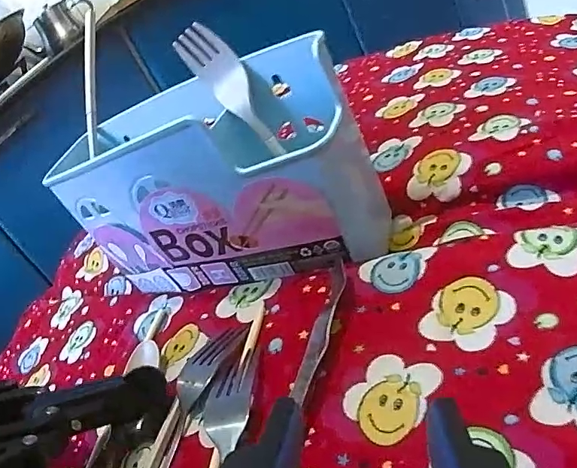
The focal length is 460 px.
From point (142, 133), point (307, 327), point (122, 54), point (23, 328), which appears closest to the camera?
point (307, 327)

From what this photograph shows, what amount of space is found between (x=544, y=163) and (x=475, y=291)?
101 mm

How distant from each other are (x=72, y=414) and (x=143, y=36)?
0.75 metres

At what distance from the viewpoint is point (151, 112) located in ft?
0.92

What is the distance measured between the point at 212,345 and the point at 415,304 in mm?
108

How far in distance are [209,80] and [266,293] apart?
12.4cm

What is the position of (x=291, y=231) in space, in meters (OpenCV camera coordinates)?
(0.002, -0.001, 0.238)

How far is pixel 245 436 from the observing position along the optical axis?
0.18 metres

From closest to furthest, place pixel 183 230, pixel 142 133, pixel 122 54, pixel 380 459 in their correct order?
1. pixel 380 459
2. pixel 183 230
3. pixel 142 133
4. pixel 122 54

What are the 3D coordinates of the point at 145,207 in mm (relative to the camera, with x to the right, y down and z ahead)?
(-79, -16, 248)

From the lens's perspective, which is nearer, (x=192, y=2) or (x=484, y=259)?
(x=484, y=259)

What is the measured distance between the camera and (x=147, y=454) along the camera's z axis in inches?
8.02

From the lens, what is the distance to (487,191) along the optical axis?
9.66 inches

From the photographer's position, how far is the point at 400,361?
0.574 feet

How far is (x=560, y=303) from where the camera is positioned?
0.514 ft

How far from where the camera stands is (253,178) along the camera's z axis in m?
0.22

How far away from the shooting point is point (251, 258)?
258 mm

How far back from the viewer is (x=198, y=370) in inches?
8.52

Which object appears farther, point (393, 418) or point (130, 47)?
point (130, 47)

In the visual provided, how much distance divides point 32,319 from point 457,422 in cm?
41.5

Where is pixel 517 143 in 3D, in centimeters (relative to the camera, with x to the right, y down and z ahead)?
(13.1, -5.6, 24.3)

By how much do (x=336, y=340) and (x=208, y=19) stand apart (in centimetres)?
80.1

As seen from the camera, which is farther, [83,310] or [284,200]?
[83,310]
